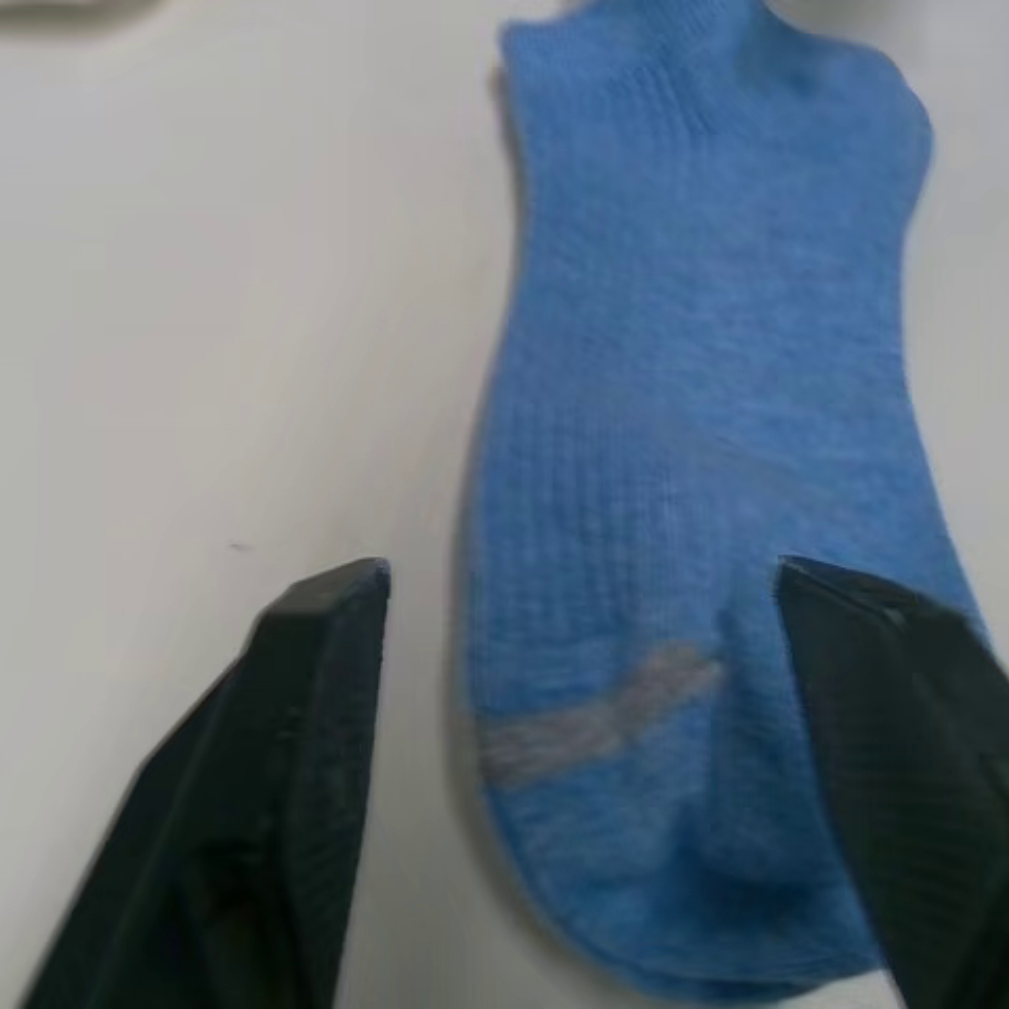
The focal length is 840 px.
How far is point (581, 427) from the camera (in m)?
0.14
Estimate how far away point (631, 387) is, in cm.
14.1
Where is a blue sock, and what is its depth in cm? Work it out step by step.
Location: (698, 415)
Edges: (471, 500), (936, 500)
Size in pixels = 936 - 471 = 465 px
True size: about 7.7 cm
Depth = focal length * true size / size in pixels = 840 * 7.7 / 465 = 13.9 cm
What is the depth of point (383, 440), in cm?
14.3
